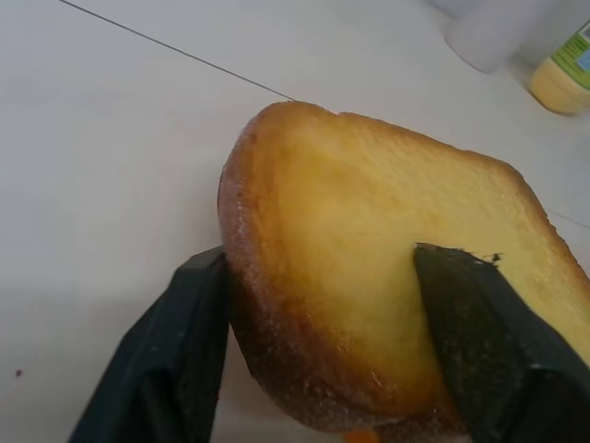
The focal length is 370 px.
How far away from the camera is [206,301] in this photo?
7.5cm

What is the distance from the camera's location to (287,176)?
0.100 metres

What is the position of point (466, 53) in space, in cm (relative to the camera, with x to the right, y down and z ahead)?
(20.7, -20.3, 43.2)

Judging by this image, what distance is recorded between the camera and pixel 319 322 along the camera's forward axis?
0.079m

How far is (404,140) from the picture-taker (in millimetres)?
140

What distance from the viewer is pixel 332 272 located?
89mm

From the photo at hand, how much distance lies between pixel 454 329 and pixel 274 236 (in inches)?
1.80

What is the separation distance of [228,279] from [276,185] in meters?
0.027

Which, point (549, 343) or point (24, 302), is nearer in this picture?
point (549, 343)

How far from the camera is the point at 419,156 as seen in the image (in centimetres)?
13.9

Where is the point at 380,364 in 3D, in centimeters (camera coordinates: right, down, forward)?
(1.9, 3.1, 8.1)

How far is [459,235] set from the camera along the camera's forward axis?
0.400 feet

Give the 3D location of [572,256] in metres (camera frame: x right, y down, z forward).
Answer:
(0.114, 0.013, 0.147)

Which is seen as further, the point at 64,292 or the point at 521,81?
the point at 521,81

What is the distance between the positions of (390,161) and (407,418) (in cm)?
8.0

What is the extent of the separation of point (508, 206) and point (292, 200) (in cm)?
10.3

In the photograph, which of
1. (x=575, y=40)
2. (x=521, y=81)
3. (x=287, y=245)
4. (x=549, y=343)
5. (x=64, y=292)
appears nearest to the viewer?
(x=549, y=343)

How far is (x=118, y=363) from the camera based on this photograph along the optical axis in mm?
61

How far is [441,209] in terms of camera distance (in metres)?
0.126

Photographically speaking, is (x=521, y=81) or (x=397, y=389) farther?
(x=521, y=81)

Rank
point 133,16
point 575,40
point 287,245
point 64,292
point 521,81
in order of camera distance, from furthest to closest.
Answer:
point 521,81 > point 575,40 > point 133,16 > point 64,292 > point 287,245

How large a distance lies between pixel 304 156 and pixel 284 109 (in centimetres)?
2.0
